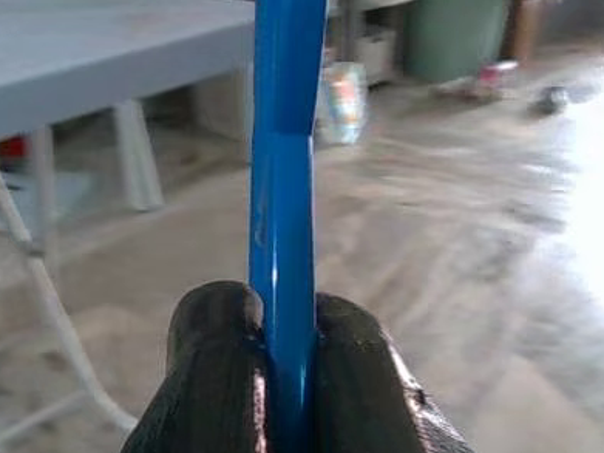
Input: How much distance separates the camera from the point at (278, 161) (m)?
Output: 0.083 m.
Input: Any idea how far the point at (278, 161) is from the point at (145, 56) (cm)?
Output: 48.3 cm.
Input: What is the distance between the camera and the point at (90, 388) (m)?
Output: 0.922 m.
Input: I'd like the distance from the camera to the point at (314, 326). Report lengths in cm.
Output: 7.8 cm.
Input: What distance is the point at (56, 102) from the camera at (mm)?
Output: 483 mm.
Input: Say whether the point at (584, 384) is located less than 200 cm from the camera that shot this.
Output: Yes.
